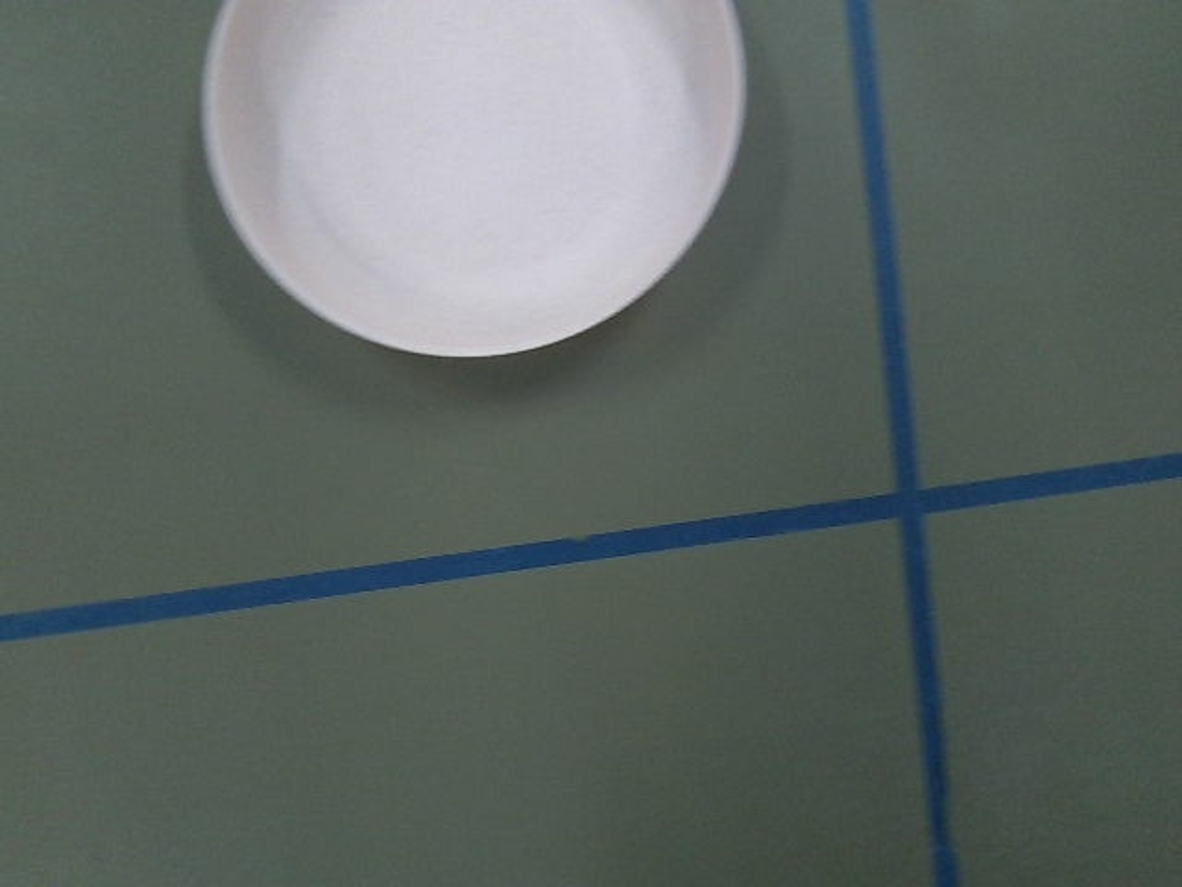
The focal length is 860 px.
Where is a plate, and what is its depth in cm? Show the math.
Location: (466, 176)
Endpoints: (213, 178), (726, 178)
Apparent size = 726 - 213 = 513 px
Actual size ≈ 19.5 cm
Distance = focal length × actual size / apparent size = 860 × 19.5 / 513 = 32.7 cm
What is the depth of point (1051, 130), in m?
0.363
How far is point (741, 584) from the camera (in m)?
0.349
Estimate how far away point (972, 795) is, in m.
0.349
